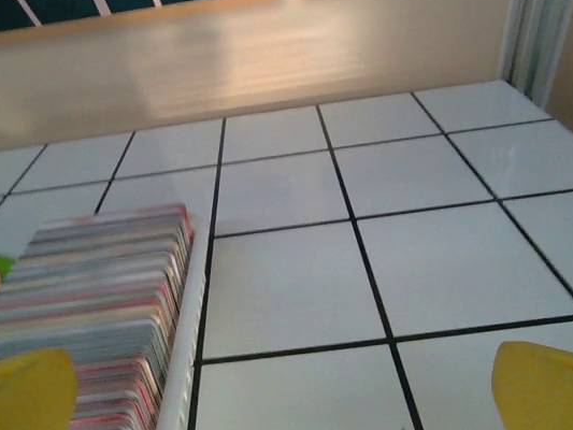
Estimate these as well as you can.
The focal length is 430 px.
**Taking 0.7 m as the threshold, is the point at (36, 1) beyond it from the camera? Return JSON.**
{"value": false}

**Can you estimate how far the point at (36, 1) is from the cards near (99, 283) in meters? A rough figure will do. Return JSON.**
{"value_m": 0.37}

**depth from camera for the point at (339, 398)
[meters] A rough figure will do. Return JSON.**
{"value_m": 0.20}

